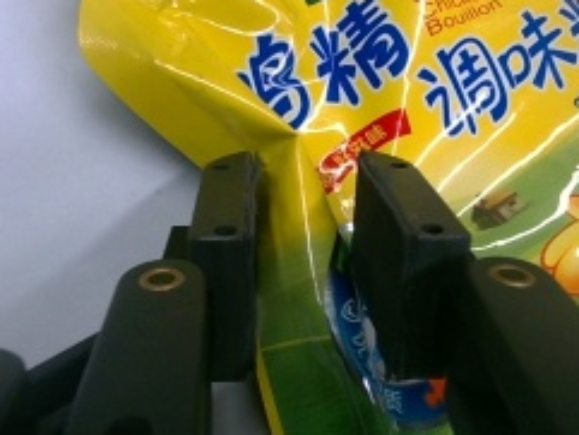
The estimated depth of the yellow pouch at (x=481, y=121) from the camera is 11.1cm.
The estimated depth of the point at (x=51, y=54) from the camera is 10.9cm.
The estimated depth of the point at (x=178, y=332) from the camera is 6.1cm.
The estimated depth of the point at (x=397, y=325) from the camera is 7.8cm.
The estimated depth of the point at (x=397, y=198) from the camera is 8.2cm.
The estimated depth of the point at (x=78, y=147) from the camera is 10.4cm.
